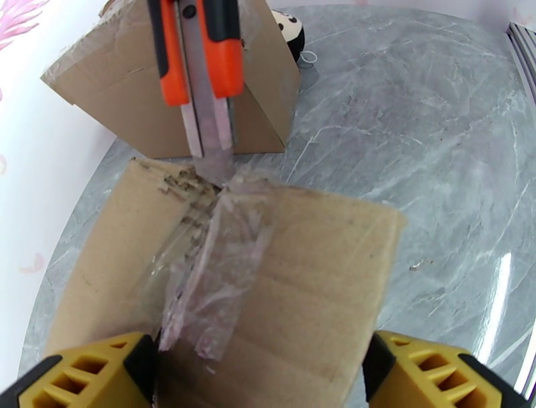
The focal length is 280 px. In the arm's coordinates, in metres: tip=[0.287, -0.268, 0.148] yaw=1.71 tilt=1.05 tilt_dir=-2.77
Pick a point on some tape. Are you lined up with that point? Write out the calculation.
Tape: pixel (214, 269)
Going straight down, the gripper lands at: (268, 348)
Error right in the image ≈ -0.012 m
Error up in the image ≈ 0.026 m
Image right, in the arm's axes = (cos(yaw), sin(yaw)) = (cos(1.71), sin(1.71)) = (-0.139, 0.990)
Image up, in the arm's axes = (-sin(yaw), cos(yaw)) = (-0.990, -0.139)
Move = error right × image right + error up × image up = -0.012 × (-0.139, 0.990) + 0.026 × (-0.990, -0.139) = (-0.024, -0.015) m
Target = tip + move = (0.287, -0.268) + (-0.024, -0.015) = (0.263, -0.283) m
Length of the move = √((-0.024)² + (-0.015)²) = 0.028 m
Lined up (within 0.02 m)? 0.028 ≥ 0.02, so no
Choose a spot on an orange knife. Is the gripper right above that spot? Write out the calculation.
Orange knife: pixel (201, 53)
Going straight down, the gripper lands at: (268, 348)
Error right in the image ≈ 0.001 m
Error up in the image ≈ 0.085 m
Image right, in the arm's axes = (cos(yaw), sin(yaw)) = (cos(1.71), sin(1.71)) = (-0.139, 0.990)
Image up, in the arm's axes = (-sin(yaw), cos(yaw)) = (-0.990, -0.139)
Move = error right × image right + error up × image up = 0.001 × (-0.139, 0.990) + 0.085 × (-0.990, -0.139) = (-0.084, -0.011) m
Target = tip + move = (0.287, -0.268) + (-0.084, -0.011) = (0.203, -0.279) m
Length of the move = √((-0.084)² + (-0.011)²) = 0.085 m
Lined up (within 0.02 m)? 0.085 ≥ 0.02, so no
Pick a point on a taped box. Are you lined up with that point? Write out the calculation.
Taped box: pixel (282, 269)
Going straight down, the gripper lands at: (268, 348)
Error right in the image ≈ 0.011 m
Error up in the image ≈ 0.024 m
Image right, in the arm's axes = (cos(yaw), sin(yaw)) = (cos(1.71), sin(1.71)) = (-0.139, 0.990)
Image up, in the arm's axes = (-sin(yaw), cos(yaw)) = (-0.990, -0.139)
Move = error right × image right + error up × image up = 0.011 × (-0.139, 0.990) + 0.024 × (-0.990, -0.139) = (-0.025, 0.008) m
Target = tip + move = (0.287, -0.268) + (-0.025, 0.008) = (0.262, -0.260) m
Length of the move = √((-0.025)² + 0.008²) = 0.026 m
Lined up (within 0.02 m)? 0.026 ≥ 0.02, so no
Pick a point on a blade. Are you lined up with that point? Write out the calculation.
Blade: pixel (214, 145)
Going straight down, the gripper lands at: (268, 348)
Error right in the image ≈ -0.007 m
Error up in the image ≈ 0.068 m
Image right, in the arm's axes = (cos(yaw), sin(yaw)) = (cos(1.71), sin(1.71)) = (-0.139, 0.990)
Image up, in the arm's axes = (-sin(yaw), cos(yaw)) = (-0.990, -0.139)
Move = error right × image right + error up × image up = -0.007 × (-0.139, 0.990) + 0.068 × (-0.990, -0.139) = (-0.066, -0.016) m
Target = tip + move = (0.287, -0.268) + (-0.066, -0.016) = (0.221, -0.284) m
Length of the move = √((-0.066)² + (-0.016)²) = 0.068 m
Lined up (within 0.02 m)? 0.068 ≥ 0.02, so no
